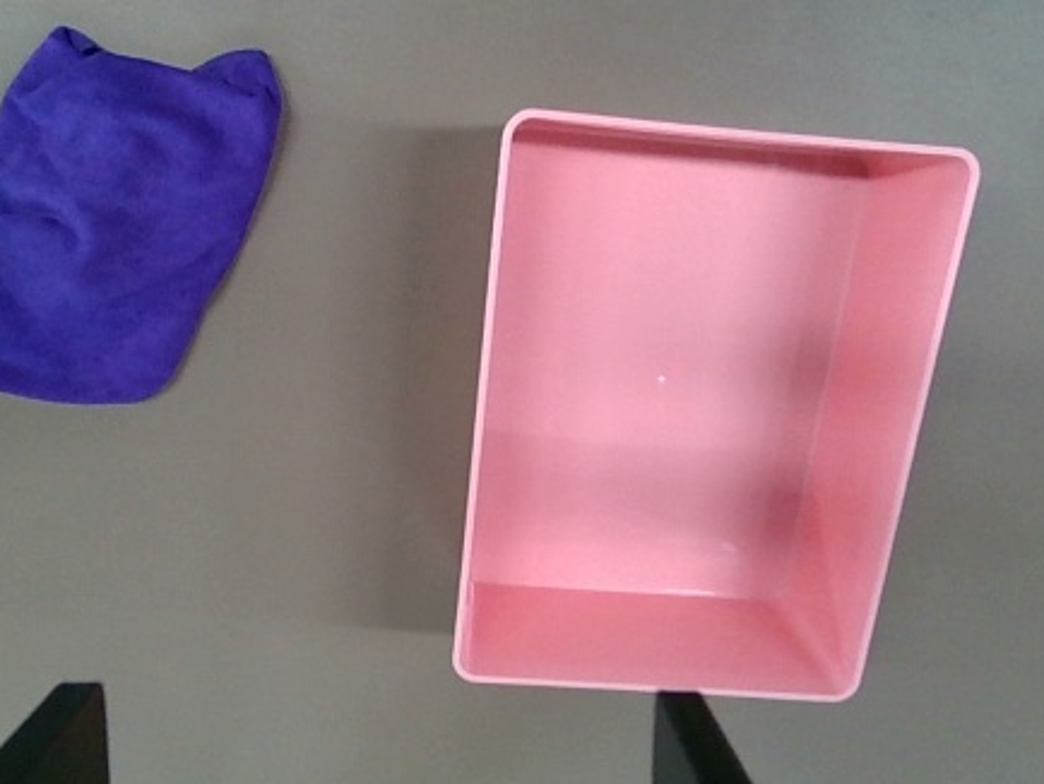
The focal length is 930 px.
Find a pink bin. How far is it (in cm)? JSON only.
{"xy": [720, 299], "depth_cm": 58.2}
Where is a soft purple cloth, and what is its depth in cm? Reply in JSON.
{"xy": [68, 287], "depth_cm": 55.7}
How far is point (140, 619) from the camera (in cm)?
64.1
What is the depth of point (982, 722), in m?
0.676
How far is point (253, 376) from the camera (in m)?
0.594
